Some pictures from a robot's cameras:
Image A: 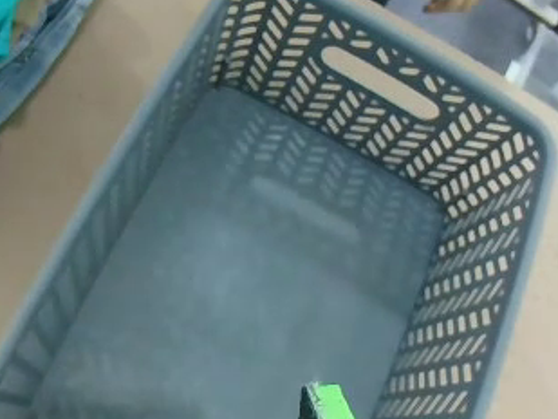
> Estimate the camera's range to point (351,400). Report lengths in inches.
16.4
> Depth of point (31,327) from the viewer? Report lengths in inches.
10.8
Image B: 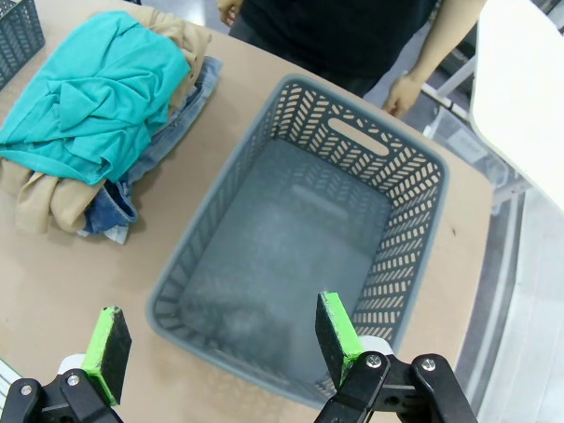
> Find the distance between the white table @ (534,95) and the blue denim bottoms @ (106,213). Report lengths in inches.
40.5
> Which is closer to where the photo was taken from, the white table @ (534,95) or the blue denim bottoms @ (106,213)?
blue denim bottoms
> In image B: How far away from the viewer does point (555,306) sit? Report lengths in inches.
44.0
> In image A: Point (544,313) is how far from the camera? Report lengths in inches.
19.0
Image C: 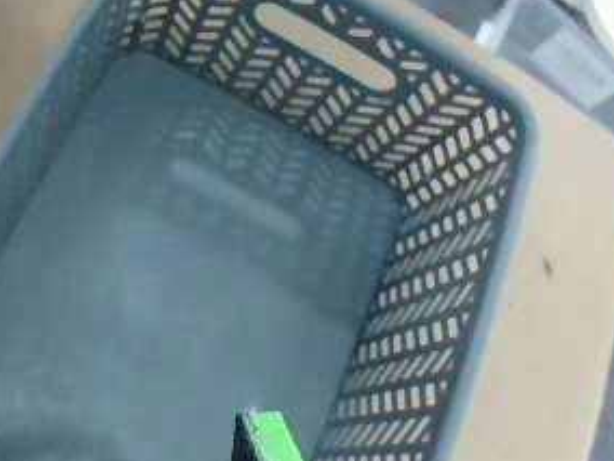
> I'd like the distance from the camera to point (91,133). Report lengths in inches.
16.8
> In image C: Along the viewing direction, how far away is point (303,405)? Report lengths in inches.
16.9
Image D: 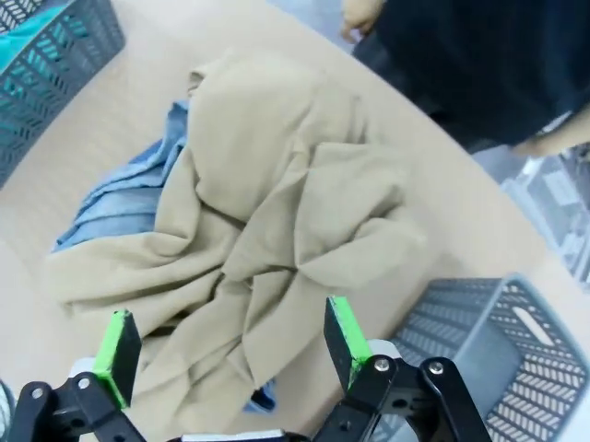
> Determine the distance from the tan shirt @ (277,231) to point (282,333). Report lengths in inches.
2.7
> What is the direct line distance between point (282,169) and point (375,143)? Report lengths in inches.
2.6
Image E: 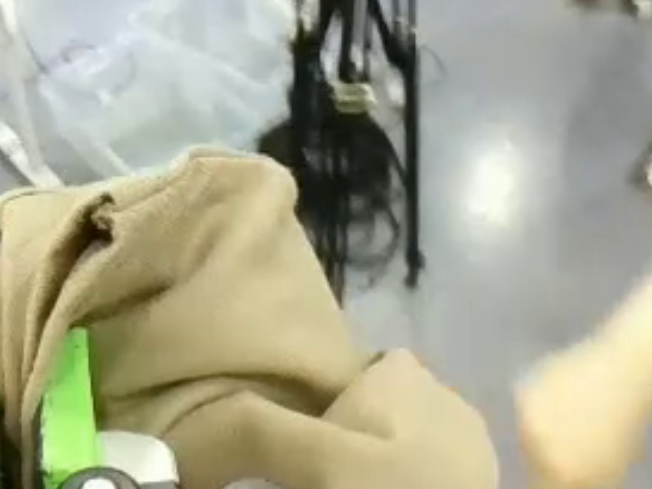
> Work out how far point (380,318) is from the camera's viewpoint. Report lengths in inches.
76.0
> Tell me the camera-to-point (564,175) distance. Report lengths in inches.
87.4
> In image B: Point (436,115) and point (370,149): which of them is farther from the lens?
point (436,115)
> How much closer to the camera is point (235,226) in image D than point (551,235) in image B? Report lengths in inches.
43.7
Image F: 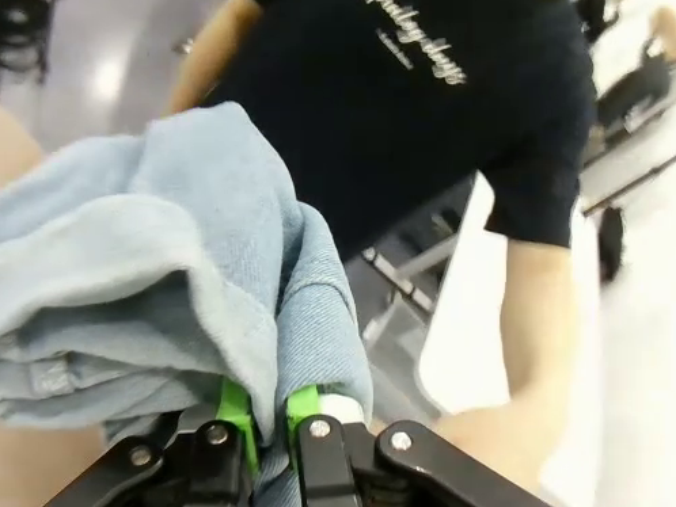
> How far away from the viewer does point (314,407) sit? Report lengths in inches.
4.5
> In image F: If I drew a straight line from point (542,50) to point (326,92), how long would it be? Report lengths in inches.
9.8
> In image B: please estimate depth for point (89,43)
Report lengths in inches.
11.6
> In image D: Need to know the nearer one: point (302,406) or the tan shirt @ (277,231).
tan shirt @ (277,231)
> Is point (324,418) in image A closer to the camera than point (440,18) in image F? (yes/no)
Yes.
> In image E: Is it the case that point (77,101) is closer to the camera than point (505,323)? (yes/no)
No.
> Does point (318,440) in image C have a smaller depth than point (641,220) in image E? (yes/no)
Yes.
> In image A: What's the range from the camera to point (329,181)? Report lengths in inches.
18.3
